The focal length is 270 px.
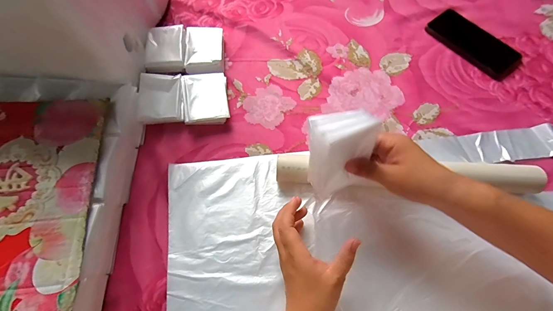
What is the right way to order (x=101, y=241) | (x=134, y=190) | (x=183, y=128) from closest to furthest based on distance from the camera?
(x=101, y=241), (x=134, y=190), (x=183, y=128)

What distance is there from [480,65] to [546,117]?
131 millimetres

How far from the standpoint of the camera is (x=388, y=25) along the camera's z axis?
0.52 meters

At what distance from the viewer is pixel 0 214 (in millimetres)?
308

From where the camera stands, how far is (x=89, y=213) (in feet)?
1.04

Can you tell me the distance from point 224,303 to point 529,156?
48.7 centimetres

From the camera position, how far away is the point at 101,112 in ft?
1.22

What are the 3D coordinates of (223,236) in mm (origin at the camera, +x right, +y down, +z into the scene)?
(-72, 110, 360)

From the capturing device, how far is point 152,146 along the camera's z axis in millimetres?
414

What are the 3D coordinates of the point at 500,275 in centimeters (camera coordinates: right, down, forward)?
(28.0, 15.0, 33.6)

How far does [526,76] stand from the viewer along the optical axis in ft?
1.53

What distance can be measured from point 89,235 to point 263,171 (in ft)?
0.74

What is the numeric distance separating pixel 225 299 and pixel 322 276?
13.1 cm

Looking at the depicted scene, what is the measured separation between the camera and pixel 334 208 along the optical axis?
37.4 cm

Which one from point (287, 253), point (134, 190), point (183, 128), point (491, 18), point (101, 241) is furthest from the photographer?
point (491, 18)

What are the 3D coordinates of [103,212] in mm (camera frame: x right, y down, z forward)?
(-216, 71, 334)

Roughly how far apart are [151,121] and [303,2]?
0.39 m

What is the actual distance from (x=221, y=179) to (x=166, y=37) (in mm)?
275

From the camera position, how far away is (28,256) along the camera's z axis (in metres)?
0.29

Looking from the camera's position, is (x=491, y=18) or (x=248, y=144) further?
(x=491, y=18)

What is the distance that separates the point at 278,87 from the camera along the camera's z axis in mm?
464

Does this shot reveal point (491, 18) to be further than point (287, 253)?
Yes

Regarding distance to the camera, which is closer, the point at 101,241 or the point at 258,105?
the point at 101,241
